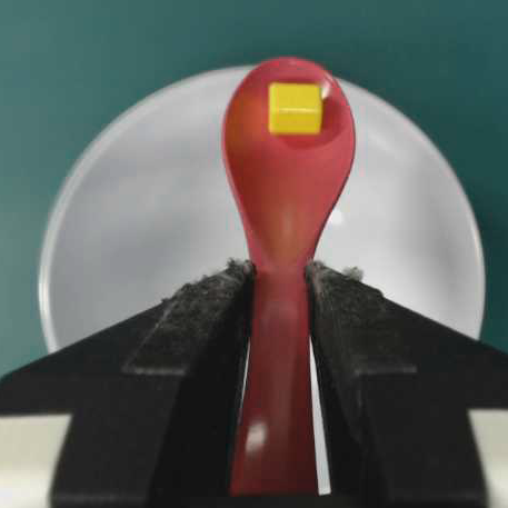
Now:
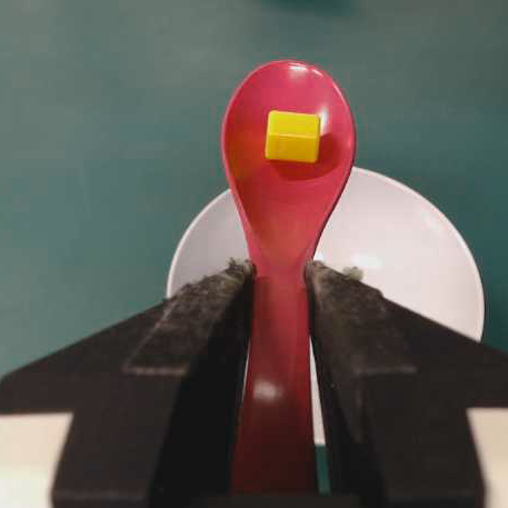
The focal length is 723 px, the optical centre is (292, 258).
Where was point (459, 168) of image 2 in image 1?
[460, 22]
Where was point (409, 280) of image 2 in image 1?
[390, 214]
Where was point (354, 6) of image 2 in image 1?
out of view
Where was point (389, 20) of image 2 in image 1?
out of view
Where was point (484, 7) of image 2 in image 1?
out of view
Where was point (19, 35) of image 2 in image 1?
out of view
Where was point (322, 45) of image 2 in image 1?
out of view
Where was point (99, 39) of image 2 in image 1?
out of view
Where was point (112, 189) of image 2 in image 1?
out of view
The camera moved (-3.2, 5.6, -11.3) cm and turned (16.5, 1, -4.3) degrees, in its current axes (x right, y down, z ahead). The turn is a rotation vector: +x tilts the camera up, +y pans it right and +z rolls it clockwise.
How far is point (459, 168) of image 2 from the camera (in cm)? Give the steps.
In image 1: (460, 22)
Lens distortion: small
With the camera's turn undone = (460, 22) rotated by (-16.5, -1, 4.3) degrees = (448, 250)
Shift in y = 250 - 168 = 82 px
Pixels from centre = 250 - 258 = -8 px
Depth = (focal length * move down - pixels from centre * move ahead) / shift = (723 * 5.6 - (-8) * (-11.3)) / 82 = (4048.8 - 90.4) / 82 = 3958.4 / 82 = 48.3 cm
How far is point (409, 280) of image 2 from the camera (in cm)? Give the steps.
In image 1: (390, 214)
Lens distortion: small
With the camera's turn undone = (390, 214) rotated by (-16.5, -1, 4.3) degrees = (375, 432)
Shift in y = 432 - 280 = 152 px
Pixels from centre = 432 - 258 = 174 px
Depth = (focal length * move down - pixels from centre * move ahead) / shift = (723 * 5.6 - 174 * (-11.3)) / 152 = (4048.8 - (-1966.2)) / 152 = 6015 / 152 = 39.6 cm
